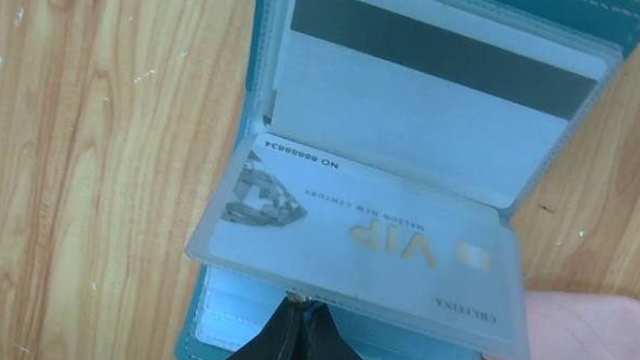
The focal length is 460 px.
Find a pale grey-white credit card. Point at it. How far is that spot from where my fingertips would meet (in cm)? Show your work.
Where the fingertips would meet: pixel (304, 309), depth ≈ 14.9 cm
Pale grey-white credit card: pixel (382, 245), depth ≈ 13.1 cm
Ahead = object depth - fingertip depth = 13.1 - 14.9 = -1.8 cm
Right of the fingertips ≈ 2.3 cm
Down from the fingertips ≈ -2.0 cm
Total distance = √(ahead² + right² + down²) = √((-1.8)² + 2.3² + (-2.0)²) = 3.5 cm
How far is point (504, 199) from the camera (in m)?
0.146
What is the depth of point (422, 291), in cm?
12.5
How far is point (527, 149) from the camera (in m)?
0.135
